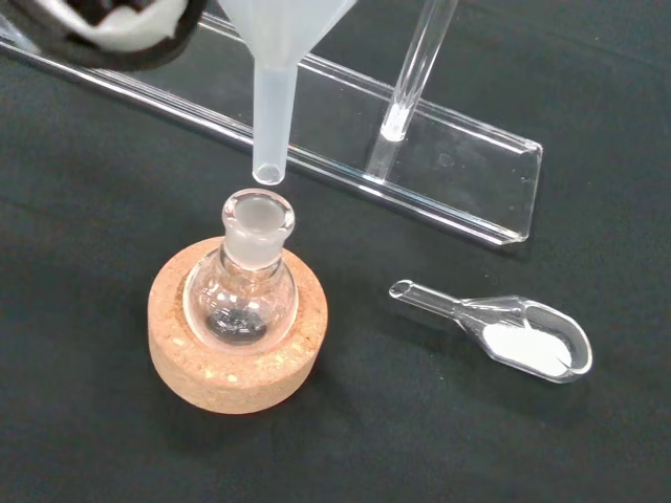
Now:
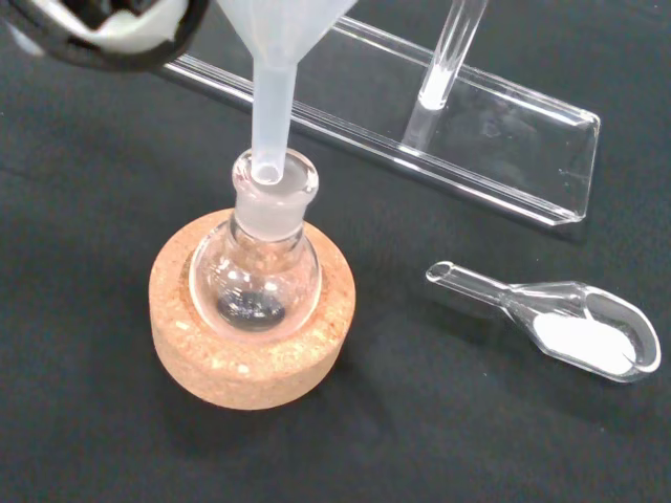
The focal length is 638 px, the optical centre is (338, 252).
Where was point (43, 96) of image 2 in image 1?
[40, 133]
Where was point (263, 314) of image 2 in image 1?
[247, 330]
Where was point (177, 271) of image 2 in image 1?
[172, 294]
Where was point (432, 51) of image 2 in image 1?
[392, 87]
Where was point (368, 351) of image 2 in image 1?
[339, 360]
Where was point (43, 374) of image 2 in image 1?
[53, 386]
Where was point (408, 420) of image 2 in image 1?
[374, 419]
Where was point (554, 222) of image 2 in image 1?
[501, 242]
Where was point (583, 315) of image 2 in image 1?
[523, 326]
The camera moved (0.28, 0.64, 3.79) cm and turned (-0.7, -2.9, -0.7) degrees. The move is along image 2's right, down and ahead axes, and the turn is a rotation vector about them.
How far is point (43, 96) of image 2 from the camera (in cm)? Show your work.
In image 1: (40, 133)
Lens distortion: small
Corrected for the turn = (40, 133) rotated by (0.7, 2.9, 0.7) degrees = (79, 124)
Parallax in x = 79 − 43 = 36 px
Pixels from centre = 79 − 338 = -259 px
Depth = (focal length × move right − pixels from centre × move ahead) / parallax = (638 × 0.28 − (-259) × 3.79) / 36 = (178.64 − (-981.61)) / 36 = 1160.25 / 36 = 32.2 cm
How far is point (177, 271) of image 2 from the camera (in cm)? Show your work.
In image 1: (172, 294)
Lens distortion: small
Corrected for the turn = (172, 294) rotated by (0.7, 2.9, 0.7) degrees = (206, 284)
Parallax in x = 206 − 177 = 29 px
Pixels from centre = 206 − 338 = -132 px
Depth = (focal length × move right − pixels from centre × move ahead) / parallax = (638 × 0.28 − (-132) × 3.79) / 29 = (178.64 − (-500.28)) / 29 = 678.92 / 29 = 23.4 cm
